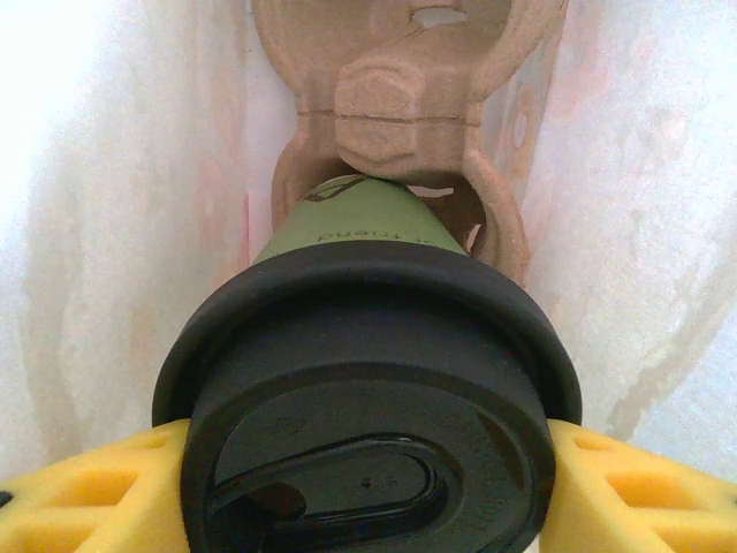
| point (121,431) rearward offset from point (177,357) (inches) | 7 |
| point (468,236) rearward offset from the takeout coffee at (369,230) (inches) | 3 |
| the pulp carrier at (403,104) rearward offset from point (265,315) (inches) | 2 |
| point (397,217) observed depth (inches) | 4 |
